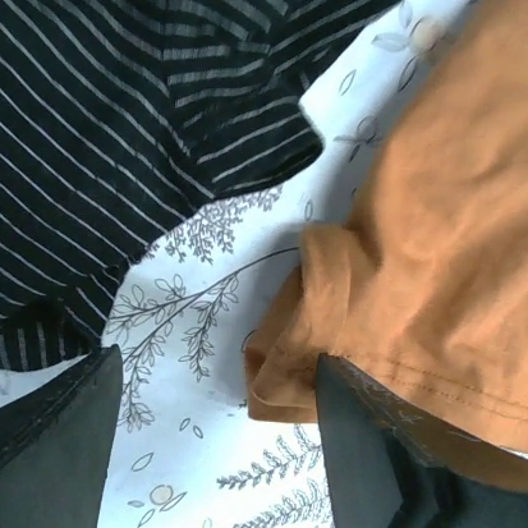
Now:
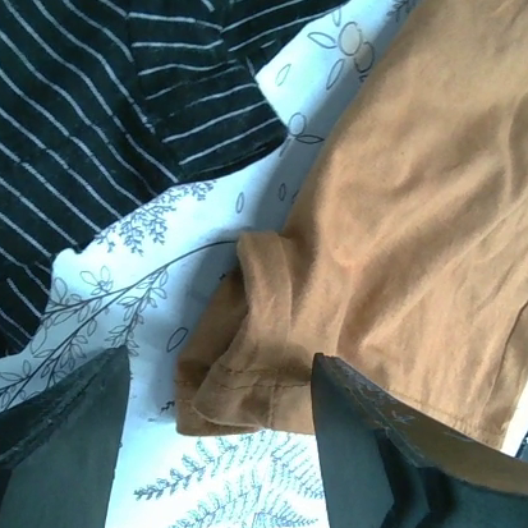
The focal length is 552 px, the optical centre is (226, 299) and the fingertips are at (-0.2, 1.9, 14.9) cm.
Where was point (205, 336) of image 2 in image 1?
[267, 334]
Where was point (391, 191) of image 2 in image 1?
[471, 178]
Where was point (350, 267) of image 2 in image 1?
[430, 261]
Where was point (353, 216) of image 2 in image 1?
[424, 208]
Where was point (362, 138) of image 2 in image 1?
[426, 126]
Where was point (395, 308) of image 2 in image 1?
[486, 305]
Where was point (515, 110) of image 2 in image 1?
out of view
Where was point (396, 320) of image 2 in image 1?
[493, 318]
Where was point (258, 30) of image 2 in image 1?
[306, 44]
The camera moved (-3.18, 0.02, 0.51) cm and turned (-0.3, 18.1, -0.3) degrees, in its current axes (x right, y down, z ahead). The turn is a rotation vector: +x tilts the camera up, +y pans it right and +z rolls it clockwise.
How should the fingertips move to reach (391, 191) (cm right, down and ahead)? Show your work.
Same point in image 1: (471, 178)
Lens distortion: small
Corrected for the turn = (471, 178) rotated by (0.3, -18.1, 0.3) degrees = (283, 186)
Shift in x = 283 - 391 = -108 px
Pixels from centre = 283 - 226 = 57 px
Depth = (focal length × move right - pixels from centre × move ahead) / shift = (552 × (-3.18) - 57 × 0.51) / (-108) = (-1755.36 - 29.07) / (-108) = -1784.43 / (-108) = 16.5 cm
Right of the camera = (x - centre x) × depth / focal length = (391 - 226) × 16.5 / 552 = 4.9 cm
Down from the camera = (y - centre y) × depth / focal length = (191 - 299) × 16.5 / 552 = -3.2 cm
Offset = (right, down, depth) - fingertips = (4.9, -3.2, 16.5) - (-0.2, 1.9, 14.9) = (5.1, -5.1, 1.6) cm
Between the fingers? no
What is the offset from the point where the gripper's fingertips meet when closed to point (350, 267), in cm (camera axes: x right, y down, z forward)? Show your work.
Same point in image 1: (430, 261)
Lens distortion: small
Corrected for the turn = (430, 261) rotated by (0.3, -18.1, 0.3) degrees = (247, 261)
Shift in x = 247 - 350 = -103 px
Pixels from centre = 247 - 226 = 21 px
Depth = (focal length × move right - pixels from centre × move ahead) / shift = (552 × (-3.18) - 21 × 0.51) / (-103) = (-1755.36 - 10.71) / (-103) = -1766.07 / (-103) = 17.1 cm
Right of the camera = (x - centre x) × depth / focal length = (350 - 226) × 17.1 / 552 = 3.8 cm
Down from the camera = (y - centre y) × depth / focal length = (267 - 299) × 17.1 / 552 = -1.0 cm
Offset = (right, down, depth) - fingertips = (3.8, -1.0, 17.1) - (-0.2, 1.9, 14.9) = (4.0, -2.9, 2.2) cm
Between the fingers? no
